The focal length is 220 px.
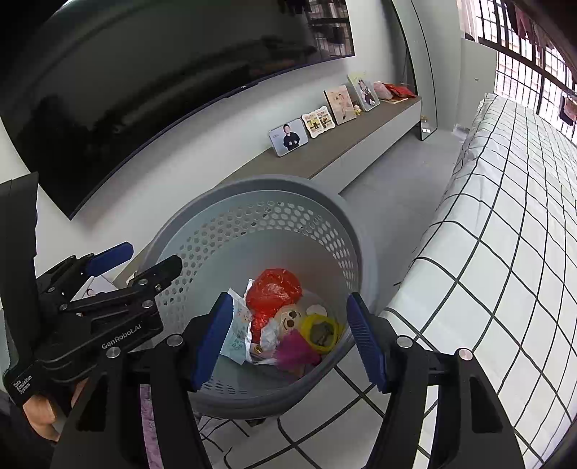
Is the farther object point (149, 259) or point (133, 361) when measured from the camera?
point (149, 259)

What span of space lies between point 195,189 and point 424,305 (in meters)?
0.873

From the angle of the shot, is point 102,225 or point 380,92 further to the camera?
point 380,92

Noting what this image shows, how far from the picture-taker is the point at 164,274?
140 millimetres

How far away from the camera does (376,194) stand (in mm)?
1139

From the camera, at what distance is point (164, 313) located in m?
0.237

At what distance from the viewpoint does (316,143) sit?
89.4 cm

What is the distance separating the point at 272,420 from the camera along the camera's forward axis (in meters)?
0.100

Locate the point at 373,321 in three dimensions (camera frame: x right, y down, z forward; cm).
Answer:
(3.7, 3.3, 8.9)

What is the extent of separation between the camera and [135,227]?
70.1cm

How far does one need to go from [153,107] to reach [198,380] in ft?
2.341

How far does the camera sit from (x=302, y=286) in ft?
1.287

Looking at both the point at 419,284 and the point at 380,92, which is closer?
the point at 419,284

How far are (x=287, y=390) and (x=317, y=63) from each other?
1088 mm

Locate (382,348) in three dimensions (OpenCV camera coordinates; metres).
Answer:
(0.035, 0.038, 0.072)

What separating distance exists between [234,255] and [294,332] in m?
0.163

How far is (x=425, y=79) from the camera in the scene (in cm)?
113.9

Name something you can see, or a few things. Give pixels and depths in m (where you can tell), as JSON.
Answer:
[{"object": "checked bed", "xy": [504, 253]}, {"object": "crumpled white paper", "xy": [269, 334], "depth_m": 0.355}]
